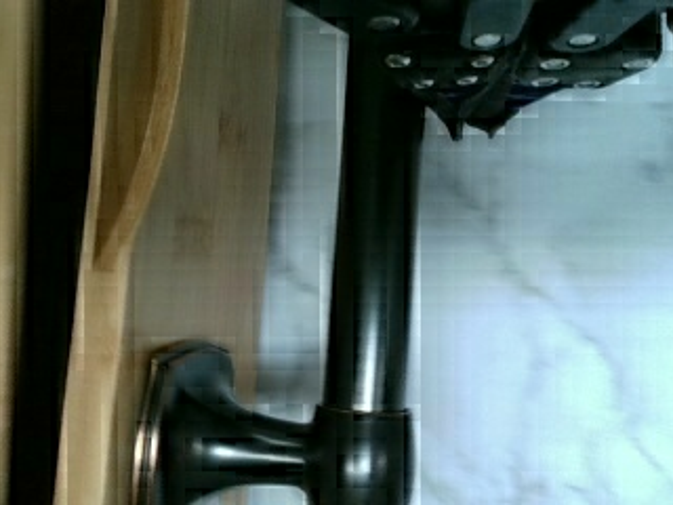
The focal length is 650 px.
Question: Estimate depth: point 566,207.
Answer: 23cm.

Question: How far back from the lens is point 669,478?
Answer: 22cm.

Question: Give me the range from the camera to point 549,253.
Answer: 23cm.

